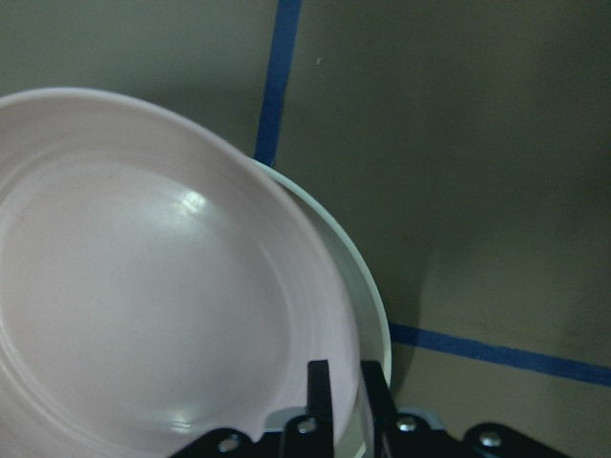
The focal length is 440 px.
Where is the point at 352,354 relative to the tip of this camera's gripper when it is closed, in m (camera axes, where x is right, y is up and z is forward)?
(0.006, 0.007, 0.020)

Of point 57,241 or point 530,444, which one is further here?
point 57,241

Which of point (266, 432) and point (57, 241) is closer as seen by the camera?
point (266, 432)

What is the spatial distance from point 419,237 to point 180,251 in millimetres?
112

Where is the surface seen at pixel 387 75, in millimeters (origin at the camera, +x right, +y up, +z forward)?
(35, 68, 195)

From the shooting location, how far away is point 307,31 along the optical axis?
0.194m

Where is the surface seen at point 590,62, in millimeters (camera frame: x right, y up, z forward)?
(118, 70, 184)

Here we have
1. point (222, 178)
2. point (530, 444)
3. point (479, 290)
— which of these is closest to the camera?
point (530, 444)

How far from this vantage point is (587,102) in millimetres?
188

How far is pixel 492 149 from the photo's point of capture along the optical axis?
7.74 inches

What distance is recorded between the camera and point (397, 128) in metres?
0.199

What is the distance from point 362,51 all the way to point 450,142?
0.184ft

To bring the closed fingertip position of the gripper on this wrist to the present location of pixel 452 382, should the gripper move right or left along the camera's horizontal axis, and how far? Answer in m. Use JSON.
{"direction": "right", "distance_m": 0.033}

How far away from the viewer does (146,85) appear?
0.208m

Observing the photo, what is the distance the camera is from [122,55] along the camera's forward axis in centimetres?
20.6

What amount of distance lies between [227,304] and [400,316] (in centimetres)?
8.4

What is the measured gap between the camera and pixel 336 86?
0.650 ft

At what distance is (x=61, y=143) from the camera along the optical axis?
0.188 metres

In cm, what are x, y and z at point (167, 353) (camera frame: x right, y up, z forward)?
(-6.8, -5.9, 21.4)

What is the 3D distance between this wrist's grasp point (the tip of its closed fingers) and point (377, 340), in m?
0.039

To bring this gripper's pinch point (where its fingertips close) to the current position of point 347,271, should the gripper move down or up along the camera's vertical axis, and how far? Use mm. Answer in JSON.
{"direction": "up", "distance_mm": 40}

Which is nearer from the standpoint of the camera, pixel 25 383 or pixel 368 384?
pixel 368 384

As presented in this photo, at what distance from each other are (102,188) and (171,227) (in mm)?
35

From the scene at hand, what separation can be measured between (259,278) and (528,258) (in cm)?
12.5

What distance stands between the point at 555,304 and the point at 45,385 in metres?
0.251

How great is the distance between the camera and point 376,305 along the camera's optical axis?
0.620 feet

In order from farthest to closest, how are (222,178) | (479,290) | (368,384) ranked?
(479,290)
(222,178)
(368,384)
